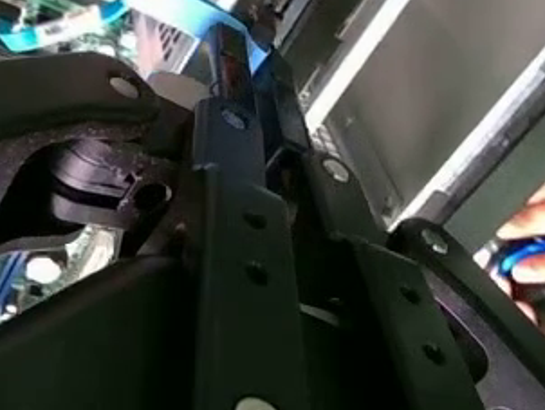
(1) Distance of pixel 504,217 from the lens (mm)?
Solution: roughly 223 mm
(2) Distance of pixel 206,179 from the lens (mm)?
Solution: roughly 98 mm
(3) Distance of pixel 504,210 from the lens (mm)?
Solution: roughly 221 mm
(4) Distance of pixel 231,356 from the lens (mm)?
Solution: roughly 72 mm
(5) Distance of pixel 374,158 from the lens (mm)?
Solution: roughly 285 mm
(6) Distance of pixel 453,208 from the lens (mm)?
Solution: roughly 219 mm
